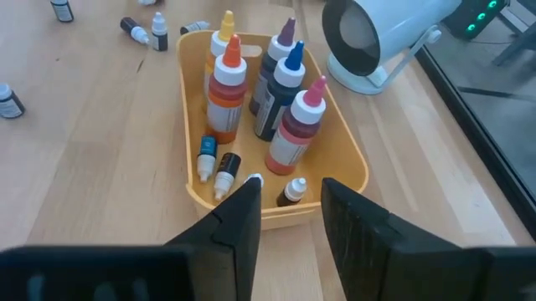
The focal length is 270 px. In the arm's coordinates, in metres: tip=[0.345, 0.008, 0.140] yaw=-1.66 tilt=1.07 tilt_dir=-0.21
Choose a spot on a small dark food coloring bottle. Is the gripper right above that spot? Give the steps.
Small dark food coloring bottle: at (18, 109)
Spot straight below the gripper: (239, 289)
Offset right in the image ~ -0.227 m
Offset up in the image ~ 0.141 m
Image right, in the arm's axes = (cos(yaw), sin(yaw)) = (cos(-1.66), sin(-1.66)) = (-0.089, -0.996)
Image up, in the arm's axes = (-sin(yaw), cos(yaw)) = (0.996, -0.089)
Move = offset right * image right + offset up * image up = -0.227 * (-0.089, -0.996) + 0.141 * (0.996, -0.089) = (0.161, 0.214) m
New position = tip + move = (0.345, 0.008) + (0.161, 0.214) = (0.506, 0.222) m
Distance to move = sqrt(0.161**2 + 0.214**2) = 0.268 m
Lined up (within 0.02 m)? 0.268 >= 0.02, so no
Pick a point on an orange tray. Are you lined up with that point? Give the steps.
Orange tray: at (332, 159)
Spot straight below the gripper: (239, 289)
Offset right in the image ~ 0.077 m
Offset up in the image ~ 0.109 m
Image right, in the arm's axes = (cos(yaw), sin(yaw)) = (cos(-1.66), sin(-1.66)) = (-0.089, -0.996)
Image up, in the arm's axes = (-sin(yaw), cos(yaw)) = (0.996, -0.089)
Move = offset right * image right + offset up * image up = 0.077 * (-0.089, -0.996) + 0.109 * (0.996, -0.089) = (0.102, -0.086) m
New position = tip + move = (0.345, 0.008) + (0.102, -0.086) = (0.447, -0.078) m
Distance to move = sqrt(0.102**2 + (-0.086)**2) = 0.133 m
Lined up (within 0.02 m)? 0.133 >= 0.02, so no
